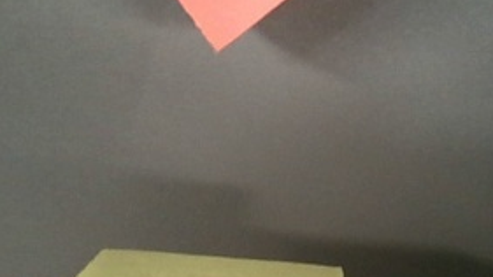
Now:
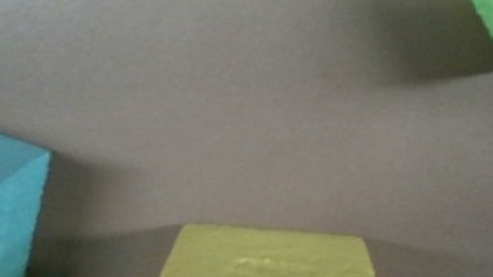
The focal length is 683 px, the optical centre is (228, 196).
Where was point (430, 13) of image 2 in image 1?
out of view
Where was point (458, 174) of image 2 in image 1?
out of view
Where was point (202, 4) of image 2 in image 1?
out of view
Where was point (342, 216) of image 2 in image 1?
out of view
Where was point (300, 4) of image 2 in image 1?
out of view
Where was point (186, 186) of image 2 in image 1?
out of view
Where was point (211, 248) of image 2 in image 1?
out of view
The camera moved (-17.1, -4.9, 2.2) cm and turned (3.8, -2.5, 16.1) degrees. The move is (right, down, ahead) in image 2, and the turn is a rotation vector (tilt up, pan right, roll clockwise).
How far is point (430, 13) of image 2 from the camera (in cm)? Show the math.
Match in image 1: out of view, so can't triangulate
Depth by eye ≈ 19.8 cm
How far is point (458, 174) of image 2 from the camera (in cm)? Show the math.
Match in image 1: out of view, so can't triangulate
Depth by eye ≈ 21.2 cm
